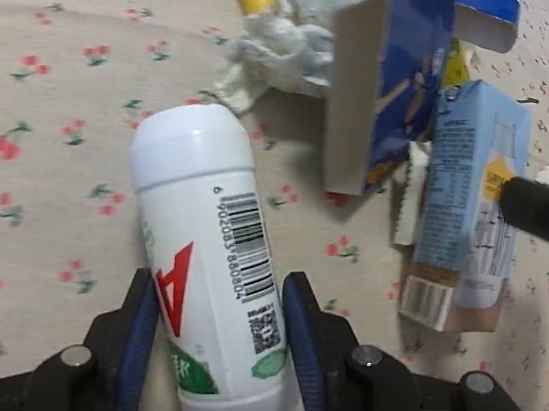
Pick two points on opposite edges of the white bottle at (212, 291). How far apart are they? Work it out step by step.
True span ~ 3.2 cm
Edge pixels: (159, 302), (275, 280)
Apparent span = sqrt((275 - 159)**2 + (302 - 280)**2) = 118 px
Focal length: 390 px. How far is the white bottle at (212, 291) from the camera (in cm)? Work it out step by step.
Distance from the camera = focal length * true span / apparent span = 390 * 3.2 / 118 = 10.6 cm
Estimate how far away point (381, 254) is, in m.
0.183
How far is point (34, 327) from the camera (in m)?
0.130
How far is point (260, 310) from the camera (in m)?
0.098
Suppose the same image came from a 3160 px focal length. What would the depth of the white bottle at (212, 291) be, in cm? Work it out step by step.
Distance from the camera = focal length * true span / apparent span = 3160 * 3.2 / 118 = 85.7 cm
